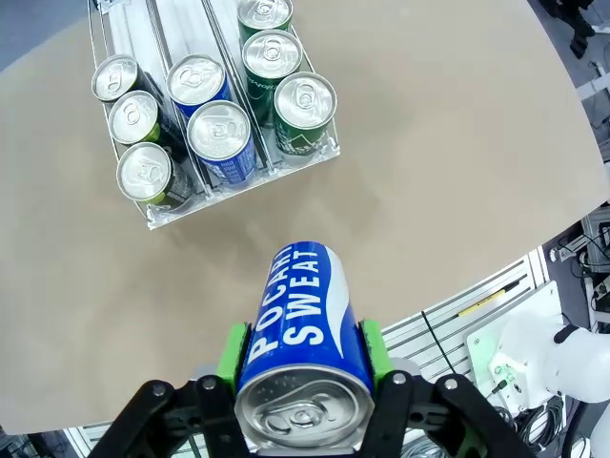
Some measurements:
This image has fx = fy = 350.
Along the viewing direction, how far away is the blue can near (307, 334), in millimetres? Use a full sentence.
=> From the lens, the blue can near (307, 334) is about 114 mm away.
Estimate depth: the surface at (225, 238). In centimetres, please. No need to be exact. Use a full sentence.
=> From the viewpoint of this photo, the surface at (225, 238) is 40 cm away.
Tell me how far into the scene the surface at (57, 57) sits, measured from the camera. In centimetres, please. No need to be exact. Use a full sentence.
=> The z-distance from the camera to the surface at (57, 57) is 38 cm.
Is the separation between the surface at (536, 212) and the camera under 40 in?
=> yes
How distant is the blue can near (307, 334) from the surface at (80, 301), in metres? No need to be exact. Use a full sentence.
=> Measured in 3D, the distance from the surface at (80, 301) to the blue can near (307, 334) is 0.40 m.
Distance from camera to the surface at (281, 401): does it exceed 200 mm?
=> no
